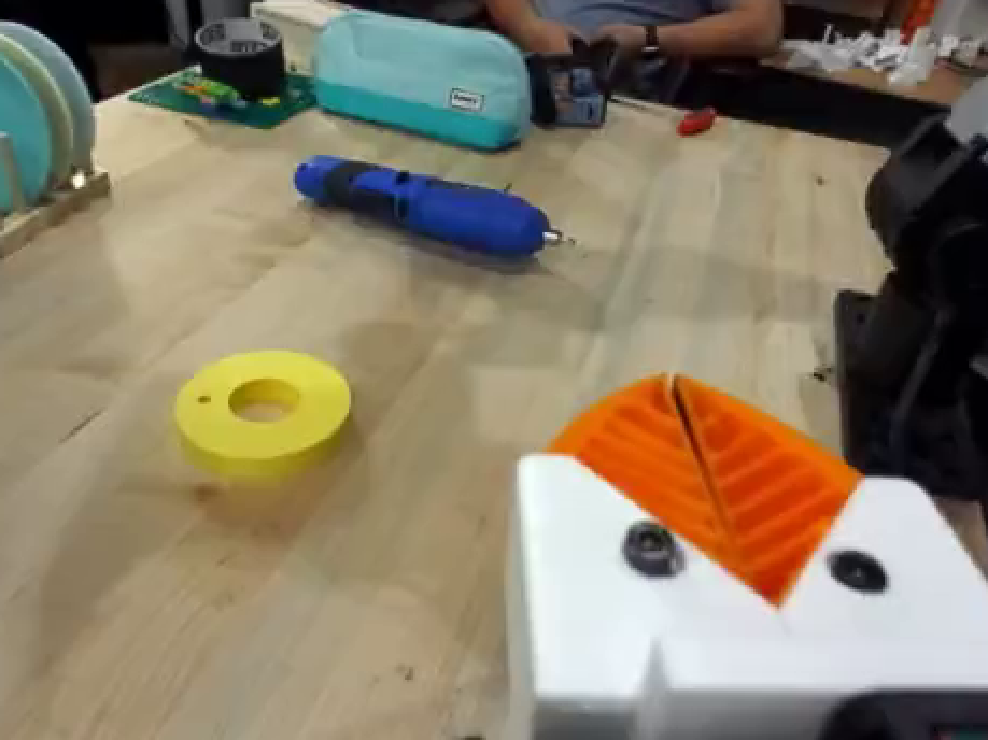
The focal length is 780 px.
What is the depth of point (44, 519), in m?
0.353
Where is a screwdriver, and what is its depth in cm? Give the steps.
Position in the image: (422, 203)
Edges: (295, 169), (555, 239)
Span in pixels = √((555 - 295)² + (239 - 169)²) = 269 px
True span ≈ 21.4 cm
Distance from the camera = focal length × true span / span in pixels = 780 × 21.4 / 269 = 62.1 cm
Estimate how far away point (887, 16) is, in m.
1.812
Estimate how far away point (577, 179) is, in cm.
73.3
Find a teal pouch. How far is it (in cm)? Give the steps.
Position in the image: (422, 76)
Edges: (310, 58), (530, 98)
Span in pixels = √((530 - 310)² + (98 - 58)²) = 224 px
True span ≈ 23.0 cm
Distance from the camera = focal length × true span / span in pixels = 780 × 23.0 / 224 = 80.1 cm
